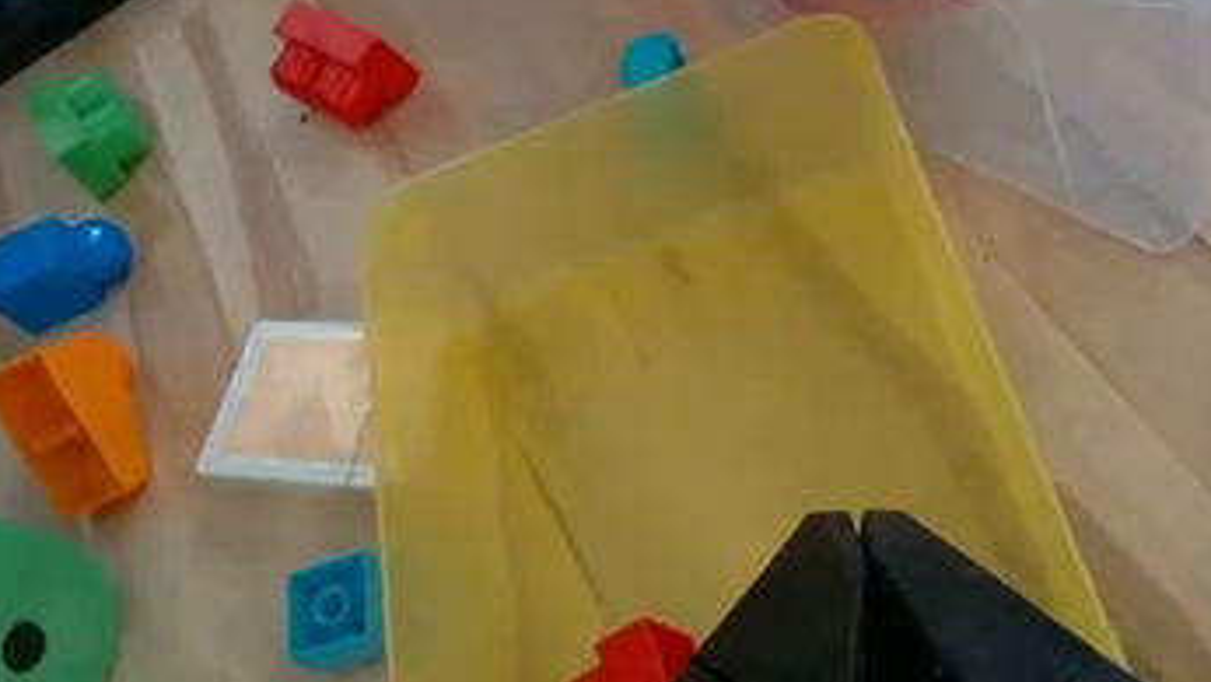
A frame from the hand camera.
Input: which direction does the red block at x=341, y=71 need to be dragged to reach the yellow tray at x=684, y=365, right or left?
Output: Right.
Input: In this gripper camera view, is the red block at x=341, y=71 narrow enough to fit between fingers that open to 0.08 meters?
Output: Yes.
Input: On screen, must the red block at x=341, y=71 move down or up to reach the yellow tray at x=684, y=365?
Output: Down.
